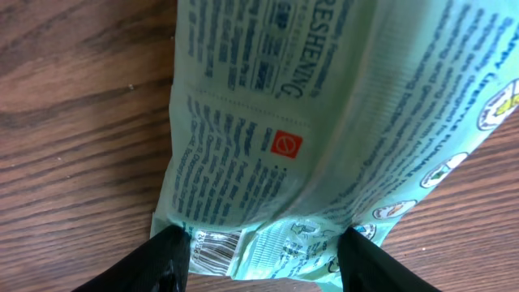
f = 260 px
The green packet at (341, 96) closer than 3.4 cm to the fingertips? nope
